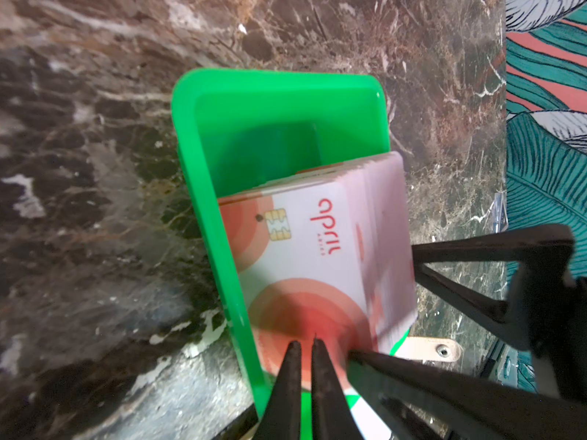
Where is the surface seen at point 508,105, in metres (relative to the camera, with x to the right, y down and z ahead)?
(0.416, -0.208, 0.451)

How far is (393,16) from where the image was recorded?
185mm

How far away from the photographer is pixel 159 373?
0.325 feet

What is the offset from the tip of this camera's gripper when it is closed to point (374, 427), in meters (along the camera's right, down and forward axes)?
(0.055, 0.094, 0.086)

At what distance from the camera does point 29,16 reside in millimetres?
73

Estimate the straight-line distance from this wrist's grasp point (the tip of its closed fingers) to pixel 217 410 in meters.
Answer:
0.053

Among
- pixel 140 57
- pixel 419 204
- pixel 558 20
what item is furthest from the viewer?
pixel 558 20

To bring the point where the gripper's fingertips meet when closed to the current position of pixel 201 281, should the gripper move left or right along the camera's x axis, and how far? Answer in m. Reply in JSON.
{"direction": "left", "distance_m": 0.043}

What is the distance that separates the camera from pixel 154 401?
9.9 cm

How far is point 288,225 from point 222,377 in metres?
0.080

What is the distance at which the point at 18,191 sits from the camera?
0.074 meters

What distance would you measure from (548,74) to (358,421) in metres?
0.590

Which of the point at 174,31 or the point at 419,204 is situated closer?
the point at 174,31

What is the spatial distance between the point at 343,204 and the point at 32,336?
0.330 feet

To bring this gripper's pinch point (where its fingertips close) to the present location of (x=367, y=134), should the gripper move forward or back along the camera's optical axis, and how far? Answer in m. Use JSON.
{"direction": "forward", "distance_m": 0.025}

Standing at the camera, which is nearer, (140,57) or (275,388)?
(275,388)

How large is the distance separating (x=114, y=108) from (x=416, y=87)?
0.226 metres

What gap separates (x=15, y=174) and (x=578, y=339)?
21.0 cm

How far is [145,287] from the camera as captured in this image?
95 millimetres

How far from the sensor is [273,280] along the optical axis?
0.285ft

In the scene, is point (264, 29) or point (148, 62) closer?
point (148, 62)

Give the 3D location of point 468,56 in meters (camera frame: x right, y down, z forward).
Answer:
(0.213, -0.186, 0.285)

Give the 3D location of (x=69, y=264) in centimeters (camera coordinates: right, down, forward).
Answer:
(-7.1, 1.3, 8.2)

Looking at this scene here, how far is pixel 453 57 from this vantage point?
0.849ft

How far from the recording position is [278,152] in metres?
0.126

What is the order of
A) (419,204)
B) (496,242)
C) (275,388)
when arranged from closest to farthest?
(275,388) → (496,242) → (419,204)

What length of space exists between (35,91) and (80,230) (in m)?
0.040
